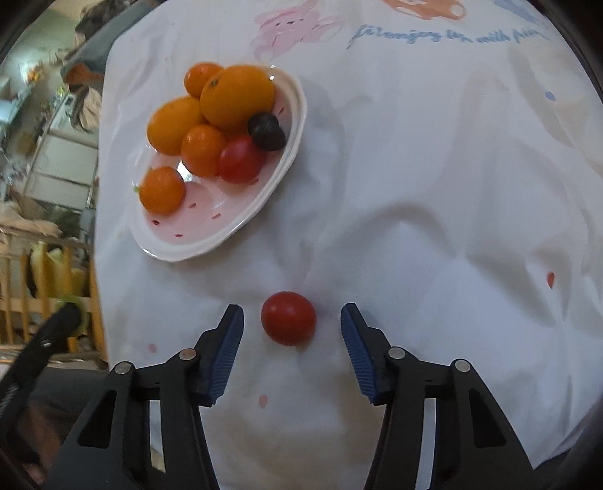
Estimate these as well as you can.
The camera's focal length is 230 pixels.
When the white cartoon-print cloth at (440, 194) is moved to the small dark round fruit at (264, 130), does it go right or left in the photo? -> left
Using the wrist camera's axes, express the position of the red cherry tomato at (287, 315) relative to the white cartoon-print cloth at (440, 194) as left/right, up/down and forward/back distances. Measure in cm. A rough figure will do. -> left by 8, down by 6, forward by 2
Is a finger opening of 5.5 centimetres wide enough for the red cherry tomato at (287, 315)? Write 1 for yes and 0 for no. -> 1
